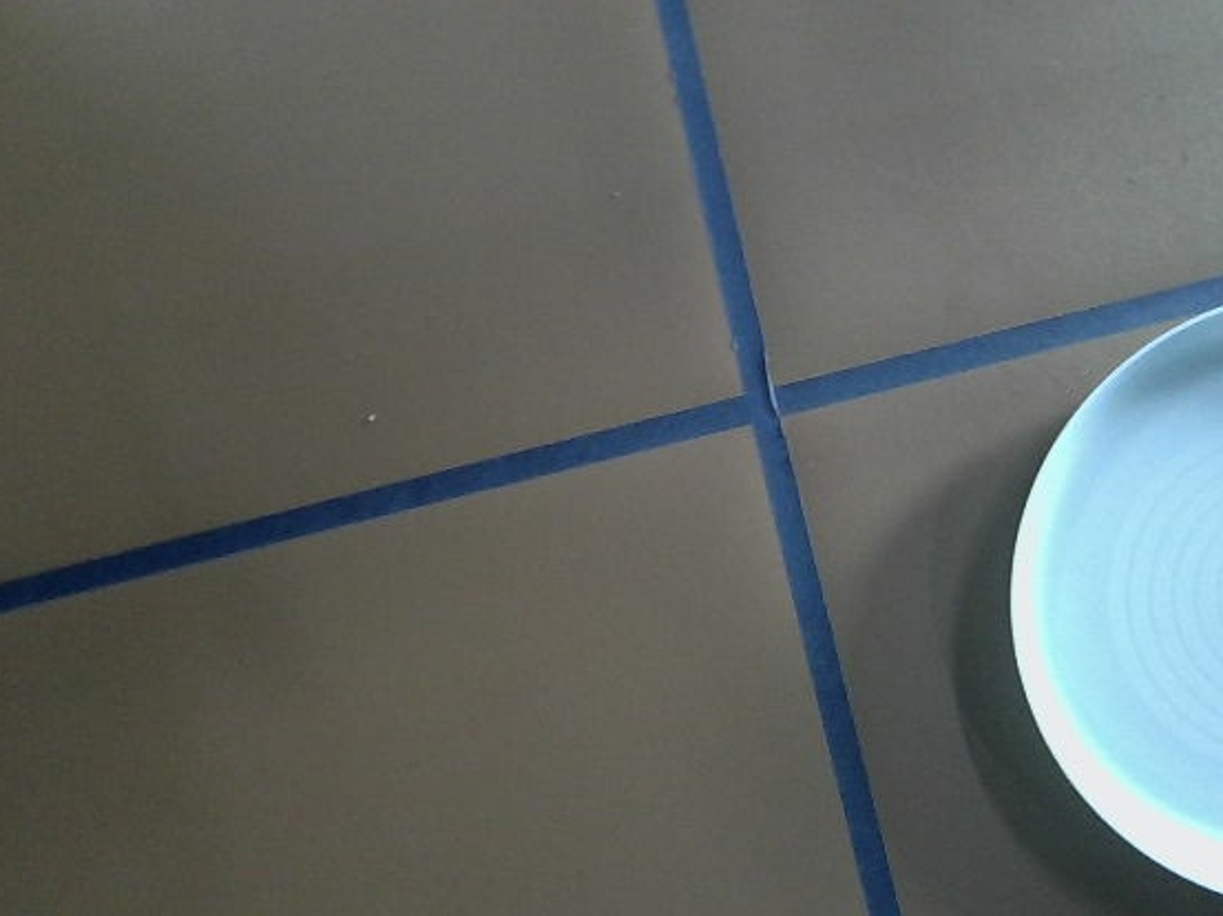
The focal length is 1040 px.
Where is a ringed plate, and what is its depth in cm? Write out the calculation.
Pixel: (1221, 594)
Opposite edges: (1188, 321), (1188, 881)
Span in pixels = 881 - 321 = 560 px
Real span ≈ 17.4 cm
Distance = focal length · real span / span in pixels = 1040 · 17.4 / 560 = 32.3 cm
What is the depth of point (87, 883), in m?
0.359
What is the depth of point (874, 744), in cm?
34.4
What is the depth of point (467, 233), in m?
0.357
